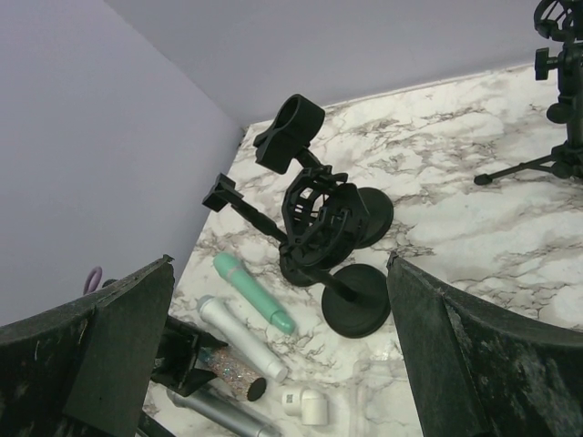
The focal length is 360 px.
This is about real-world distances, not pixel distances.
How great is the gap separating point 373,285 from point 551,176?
0.27 metres

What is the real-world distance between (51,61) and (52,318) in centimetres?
76.5

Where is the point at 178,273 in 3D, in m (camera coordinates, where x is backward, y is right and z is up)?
(-0.858, -0.278, -0.128)

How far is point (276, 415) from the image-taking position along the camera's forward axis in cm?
51.6

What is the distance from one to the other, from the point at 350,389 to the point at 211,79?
0.74 m

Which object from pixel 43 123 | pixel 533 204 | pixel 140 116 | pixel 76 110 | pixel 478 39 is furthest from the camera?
pixel 140 116

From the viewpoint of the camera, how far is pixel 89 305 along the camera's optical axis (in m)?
0.10

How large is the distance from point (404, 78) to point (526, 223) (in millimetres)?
368

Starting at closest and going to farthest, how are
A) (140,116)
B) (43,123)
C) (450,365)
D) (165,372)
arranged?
(450,365)
(165,372)
(43,123)
(140,116)

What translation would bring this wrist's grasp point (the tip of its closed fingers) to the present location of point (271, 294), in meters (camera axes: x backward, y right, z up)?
(-0.483, -0.033, -0.111)

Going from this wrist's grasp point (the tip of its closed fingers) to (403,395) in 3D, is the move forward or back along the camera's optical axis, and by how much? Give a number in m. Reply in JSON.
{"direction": "forward", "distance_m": 0.284}

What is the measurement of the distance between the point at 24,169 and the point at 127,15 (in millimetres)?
393

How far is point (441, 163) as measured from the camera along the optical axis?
55.9 cm

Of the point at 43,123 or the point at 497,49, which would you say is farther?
the point at 43,123

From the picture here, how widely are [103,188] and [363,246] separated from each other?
537 mm

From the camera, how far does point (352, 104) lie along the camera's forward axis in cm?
75.8

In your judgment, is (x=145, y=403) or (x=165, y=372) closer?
(x=165, y=372)

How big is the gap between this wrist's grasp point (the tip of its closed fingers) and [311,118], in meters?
0.30

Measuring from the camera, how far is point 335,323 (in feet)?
1.70

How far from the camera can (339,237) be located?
32.4 cm

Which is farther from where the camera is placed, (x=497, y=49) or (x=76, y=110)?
(x=76, y=110)

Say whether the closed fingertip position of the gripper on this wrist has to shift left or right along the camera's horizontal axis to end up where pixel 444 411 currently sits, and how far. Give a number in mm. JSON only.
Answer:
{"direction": "right", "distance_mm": 47}

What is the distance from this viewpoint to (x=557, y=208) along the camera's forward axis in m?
0.43

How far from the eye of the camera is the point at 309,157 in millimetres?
460

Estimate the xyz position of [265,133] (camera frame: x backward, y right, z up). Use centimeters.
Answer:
(-44.6, -3.5, 10.9)

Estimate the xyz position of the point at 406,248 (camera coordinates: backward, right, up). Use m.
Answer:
(-0.524, 0.165, -0.041)

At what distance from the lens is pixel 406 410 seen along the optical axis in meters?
0.42
